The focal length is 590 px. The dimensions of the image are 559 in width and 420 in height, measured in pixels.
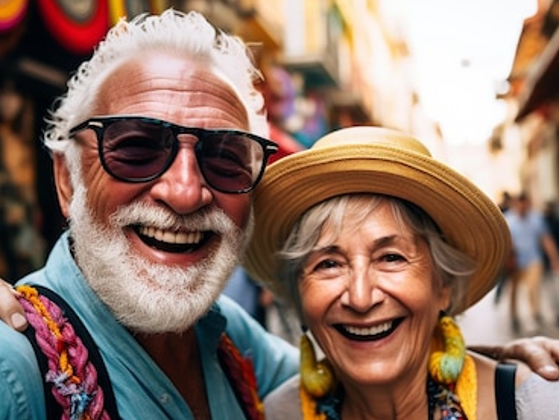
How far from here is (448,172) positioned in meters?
1.71

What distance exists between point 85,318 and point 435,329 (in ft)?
3.67

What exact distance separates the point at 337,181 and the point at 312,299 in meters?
0.36

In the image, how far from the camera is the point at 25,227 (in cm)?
650

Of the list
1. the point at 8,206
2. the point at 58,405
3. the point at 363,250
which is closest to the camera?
the point at 58,405

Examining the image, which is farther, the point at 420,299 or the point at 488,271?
the point at 488,271

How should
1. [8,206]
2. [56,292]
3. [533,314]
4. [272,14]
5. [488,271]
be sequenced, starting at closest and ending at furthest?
[56,292] → [488,271] → [8,206] → [533,314] → [272,14]

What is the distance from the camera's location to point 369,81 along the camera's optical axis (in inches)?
1301

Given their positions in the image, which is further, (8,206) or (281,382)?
(8,206)

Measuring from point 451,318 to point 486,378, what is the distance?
23 cm

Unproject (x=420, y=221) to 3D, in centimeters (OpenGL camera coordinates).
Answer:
(43, -4, -185)

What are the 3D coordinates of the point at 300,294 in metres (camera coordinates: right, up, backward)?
(0.07, -0.28, -1.94)

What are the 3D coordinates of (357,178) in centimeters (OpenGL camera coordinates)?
(23, 9, -176)

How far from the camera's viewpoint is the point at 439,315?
1936 millimetres

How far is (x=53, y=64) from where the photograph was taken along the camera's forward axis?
7.34 metres

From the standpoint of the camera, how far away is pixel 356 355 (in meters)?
1.74

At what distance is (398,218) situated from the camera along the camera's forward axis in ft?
5.87

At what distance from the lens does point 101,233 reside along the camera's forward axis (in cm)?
150

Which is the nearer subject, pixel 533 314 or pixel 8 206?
pixel 8 206

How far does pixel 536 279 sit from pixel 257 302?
550cm

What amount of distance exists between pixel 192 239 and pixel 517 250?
820cm

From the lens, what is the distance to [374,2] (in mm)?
36102

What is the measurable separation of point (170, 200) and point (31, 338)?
19.0 inches
